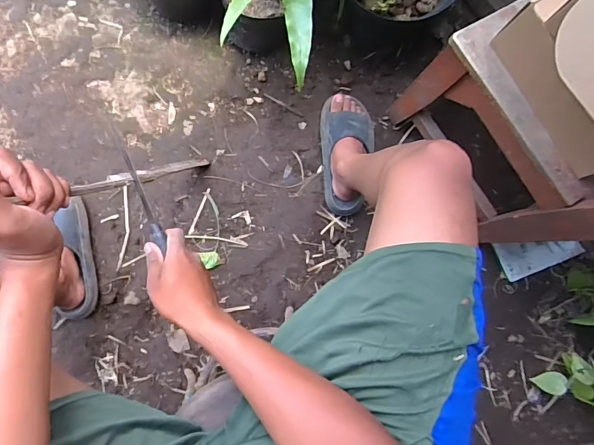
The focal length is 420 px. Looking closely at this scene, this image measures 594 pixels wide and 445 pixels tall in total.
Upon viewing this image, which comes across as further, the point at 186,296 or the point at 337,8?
the point at 337,8

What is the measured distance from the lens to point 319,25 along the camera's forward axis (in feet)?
3.399

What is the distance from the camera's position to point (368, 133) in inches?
38.15

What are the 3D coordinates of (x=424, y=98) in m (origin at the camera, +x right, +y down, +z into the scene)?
(0.266, -0.264, 0.879)

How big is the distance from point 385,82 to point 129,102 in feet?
2.080

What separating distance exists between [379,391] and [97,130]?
2.723ft

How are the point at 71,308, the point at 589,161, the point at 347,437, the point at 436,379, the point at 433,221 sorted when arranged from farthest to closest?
the point at 71,308 > the point at 589,161 > the point at 433,221 > the point at 436,379 > the point at 347,437

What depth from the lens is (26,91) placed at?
3.000 feet

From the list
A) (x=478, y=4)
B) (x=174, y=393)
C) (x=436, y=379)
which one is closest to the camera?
(x=436, y=379)

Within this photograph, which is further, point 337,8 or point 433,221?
point 337,8

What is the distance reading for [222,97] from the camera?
99.1 cm

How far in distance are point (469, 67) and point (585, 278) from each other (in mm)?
688

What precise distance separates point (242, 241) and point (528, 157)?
1.913 ft

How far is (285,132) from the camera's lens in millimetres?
1001

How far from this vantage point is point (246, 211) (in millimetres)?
967

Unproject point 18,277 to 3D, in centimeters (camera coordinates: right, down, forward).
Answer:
(-23.2, 4.5, 34.0)

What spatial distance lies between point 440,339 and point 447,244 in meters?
0.098

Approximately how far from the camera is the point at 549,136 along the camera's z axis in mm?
678

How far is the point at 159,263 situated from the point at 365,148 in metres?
0.586

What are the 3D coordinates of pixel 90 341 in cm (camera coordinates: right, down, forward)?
(-44.5, 25.1, 89.7)

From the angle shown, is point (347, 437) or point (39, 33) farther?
point (39, 33)

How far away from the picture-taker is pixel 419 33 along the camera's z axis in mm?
1054

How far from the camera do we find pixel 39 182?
0.351 meters
